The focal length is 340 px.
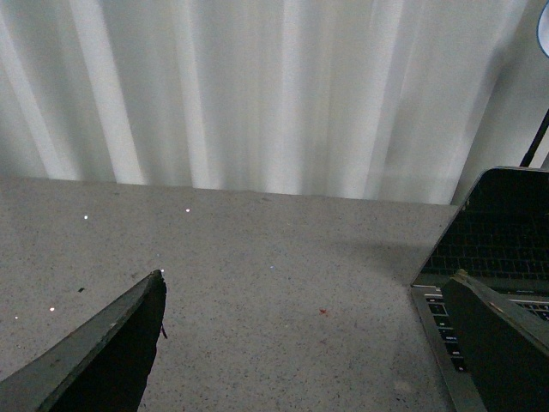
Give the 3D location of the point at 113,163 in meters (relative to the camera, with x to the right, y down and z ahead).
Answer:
(-0.307, -0.091, 0.651)

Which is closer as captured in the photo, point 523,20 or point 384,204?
point 523,20

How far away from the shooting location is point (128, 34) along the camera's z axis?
53.4cm

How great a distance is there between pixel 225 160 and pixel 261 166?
0.224 ft

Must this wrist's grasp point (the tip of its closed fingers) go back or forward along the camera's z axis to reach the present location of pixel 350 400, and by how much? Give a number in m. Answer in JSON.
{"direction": "forward", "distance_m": 0.220}

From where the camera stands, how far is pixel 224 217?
23.01 inches

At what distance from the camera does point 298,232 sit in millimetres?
555

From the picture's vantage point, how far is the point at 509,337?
77 millimetres

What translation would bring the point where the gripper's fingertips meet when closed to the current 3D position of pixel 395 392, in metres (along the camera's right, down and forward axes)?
(0.109, 0.155, 0.229)

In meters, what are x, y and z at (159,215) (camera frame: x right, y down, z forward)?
(-0.197, 0.007, 0.585)

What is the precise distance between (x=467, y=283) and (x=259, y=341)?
1.035 ft

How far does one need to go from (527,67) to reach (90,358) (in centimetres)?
69.2

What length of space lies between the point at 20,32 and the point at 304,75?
17.74 inches

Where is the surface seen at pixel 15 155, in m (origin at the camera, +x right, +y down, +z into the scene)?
(-0.514, -0.110, 0.671)

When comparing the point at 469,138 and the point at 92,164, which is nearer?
the point at 469,138

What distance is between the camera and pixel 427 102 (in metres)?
0.580

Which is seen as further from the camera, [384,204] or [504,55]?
[384,204]

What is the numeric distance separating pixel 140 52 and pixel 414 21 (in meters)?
0.429

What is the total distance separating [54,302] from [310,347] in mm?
309

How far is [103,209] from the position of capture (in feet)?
1.941

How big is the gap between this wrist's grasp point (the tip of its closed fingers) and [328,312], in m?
0.335

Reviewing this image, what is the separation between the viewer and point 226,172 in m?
0.657

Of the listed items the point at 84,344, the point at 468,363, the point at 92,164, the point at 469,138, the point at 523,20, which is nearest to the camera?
the point at 84,344

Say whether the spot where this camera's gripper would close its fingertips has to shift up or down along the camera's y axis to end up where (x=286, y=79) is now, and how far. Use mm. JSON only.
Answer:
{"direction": "up", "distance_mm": 230}

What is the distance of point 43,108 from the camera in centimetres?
59.4

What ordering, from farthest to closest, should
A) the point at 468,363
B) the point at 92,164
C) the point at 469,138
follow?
1. the point at 92,164
2. the point at 469,138
3. the point at 468,363

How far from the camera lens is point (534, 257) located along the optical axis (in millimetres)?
397
